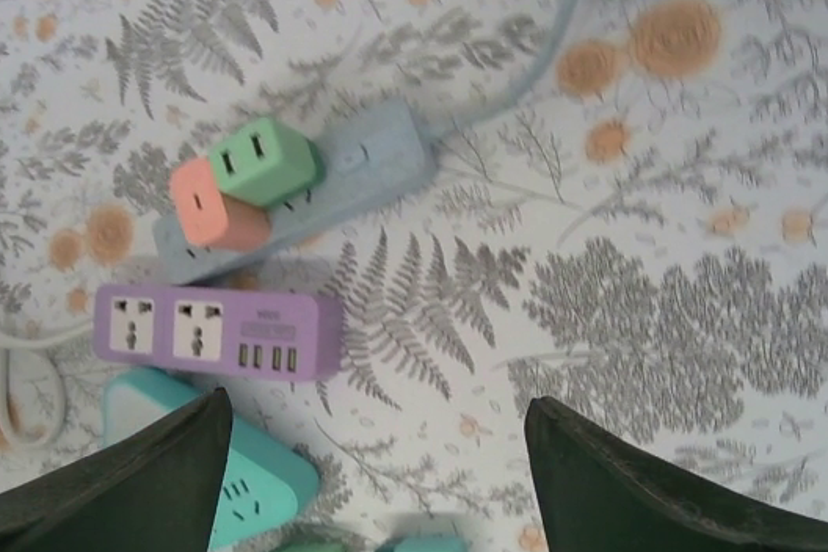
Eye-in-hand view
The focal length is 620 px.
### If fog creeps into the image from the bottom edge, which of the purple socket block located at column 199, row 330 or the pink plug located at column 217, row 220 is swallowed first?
the purple socket block

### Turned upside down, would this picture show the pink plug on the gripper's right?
yes

